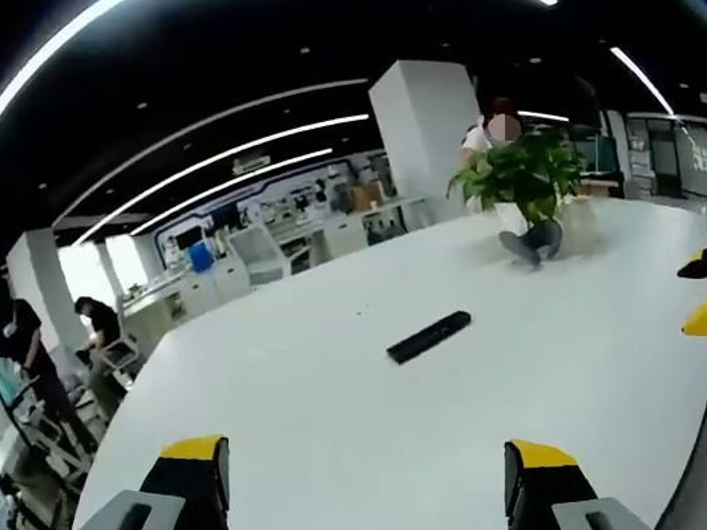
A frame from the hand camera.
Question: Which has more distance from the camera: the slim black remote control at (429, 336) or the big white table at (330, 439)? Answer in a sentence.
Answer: I'd go with the slim black remote control.

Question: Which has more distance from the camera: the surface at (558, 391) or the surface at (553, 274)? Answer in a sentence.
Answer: I'd go with the surface at (553, 274).

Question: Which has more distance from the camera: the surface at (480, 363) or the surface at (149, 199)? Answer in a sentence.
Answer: I'd go with the surface at (149, 199).

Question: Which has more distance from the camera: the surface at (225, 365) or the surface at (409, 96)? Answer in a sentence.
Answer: I'd go with the surface at (409, 96).

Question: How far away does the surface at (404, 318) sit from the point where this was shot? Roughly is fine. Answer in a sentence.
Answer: The surface at (404, 318) sits about 51 cm away.

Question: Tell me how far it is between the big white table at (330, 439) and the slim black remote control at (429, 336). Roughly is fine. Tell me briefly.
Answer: About 22 cm apart.

